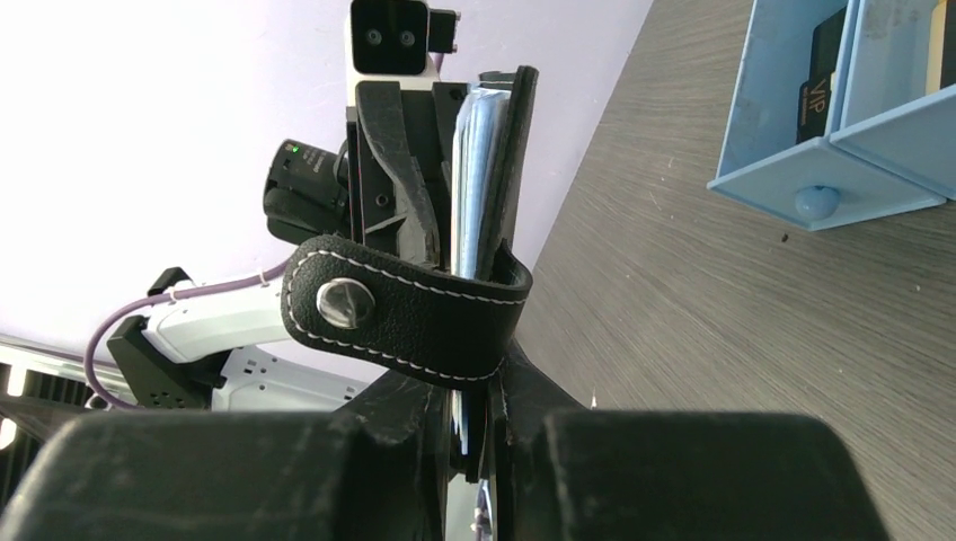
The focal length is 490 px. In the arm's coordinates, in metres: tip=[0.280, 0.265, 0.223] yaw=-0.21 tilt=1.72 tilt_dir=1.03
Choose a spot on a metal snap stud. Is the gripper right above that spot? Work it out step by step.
Metal snap stud: pixel (346, 301)
Where the gripper would land: (945, 508)
Gap right in the picture: about 0.030 m (as if seen from straight overhead; perspective puts the point's pixel left of the landing spot)
Gap up in the picture: about -0.052 m (as if seen from straight overhead; perspective puts the point's pixel above the landing spot)
Picture right, in the arm's axes = (cos(yaw), sin(yaw)) = (cos(-0.21), sin(-0.21)) = (0.978, -0.208)
Picture up, in the arm's axes = (-sin(yaw), cos(yaw)) = (0.208, 0.978)
Move = gap right * picture right + gap up * picture up = 0.030 * (0.978, -0.208) + (-0.052) * (0.208, 0.978) = (0.019, -0.057) m
New position = tip + move = (0.280, 0.265) + (0.019, -0.057) = (0.299, 0.208) m
Length of the move = sqrt(0.019^2 + (-0.057)^2) = 0.060 m
Lined up (within 0.02 m)? 0.060 >= 0.02, so no
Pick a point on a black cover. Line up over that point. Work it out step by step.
Black cover: pixel (440, 329)
Where the gripper would land: (945, 508)
Gap right in the picture: about 0.033 m (as if seen from straight overhead; perspective puts the point's pixel left of the landing spot)
Gap up in the picture: about -0.052 m (as if seen from straight overhead; perspective puts the point's pixel above the landing spot)
Picture right, in the arm's axes = (cos(yaw), sin(yaw)) = (cos(-0.21), sin(-0.21)) = (0.978, -0.208)
Picture up, in the arm's axes = (-sin(yaw), cos(yaw)) = (0.208, 0.978)
Move = gap right * picture right + gap up * picture up = 0.033 * (0.978, -0.208) + (-0.052) * (0.208, 0.978) = (0.021, -0.058) m
New position = tip + move = (0.280, 0.265) + (0.021, -0.058) = (0.301, 0.207) m
Length of the move = sqrt(0.021^2 + (-0.058)^2) = 0.062 m
Lined up before the move (within 0.02 m)? 0.062 >= 0.02, so no
